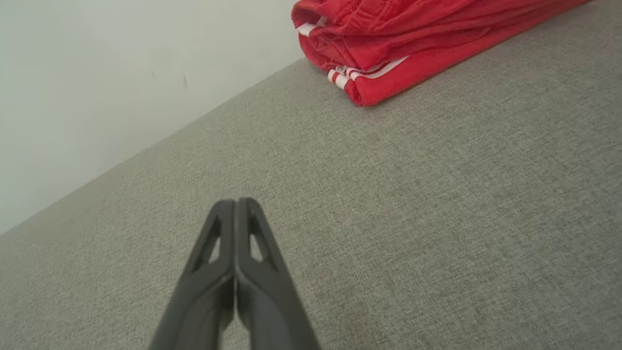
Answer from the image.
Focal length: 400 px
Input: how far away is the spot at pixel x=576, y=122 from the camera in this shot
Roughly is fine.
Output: 8 inches
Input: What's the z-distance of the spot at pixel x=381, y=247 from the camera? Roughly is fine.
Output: 8 inches
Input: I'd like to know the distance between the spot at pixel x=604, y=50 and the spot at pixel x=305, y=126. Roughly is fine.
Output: 7 inches
